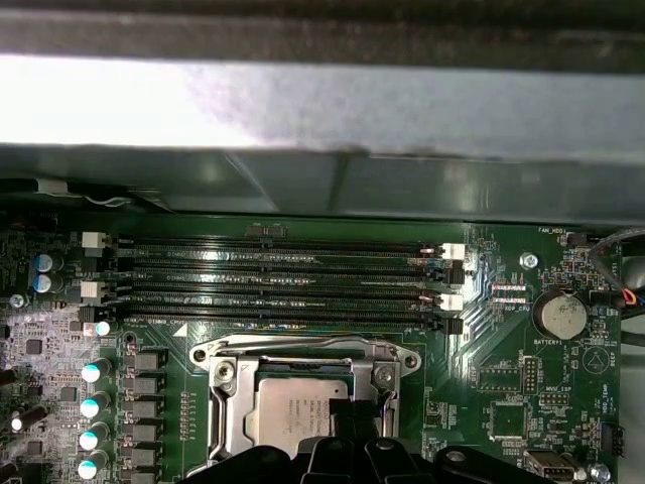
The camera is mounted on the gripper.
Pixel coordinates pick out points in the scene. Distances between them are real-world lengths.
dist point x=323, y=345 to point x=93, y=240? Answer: Roughly 0.104 meters.
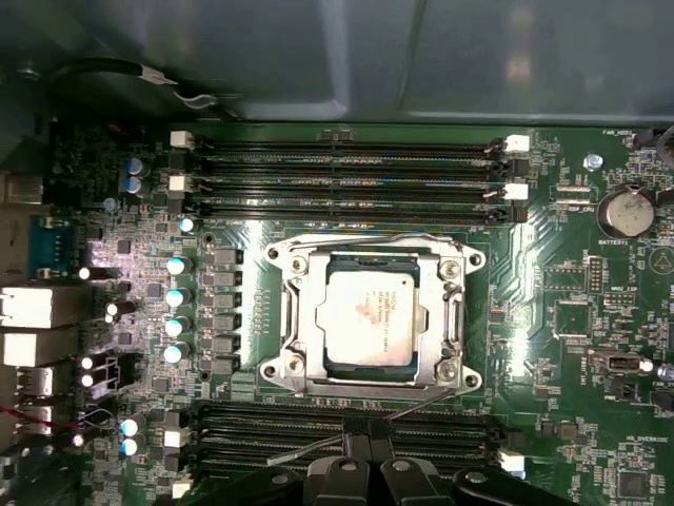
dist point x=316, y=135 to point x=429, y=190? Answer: Roughly 0.059 meters.
